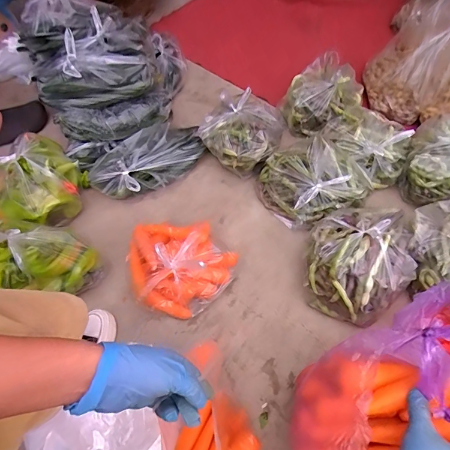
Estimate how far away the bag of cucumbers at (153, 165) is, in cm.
101.6
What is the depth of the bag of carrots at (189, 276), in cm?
83.4
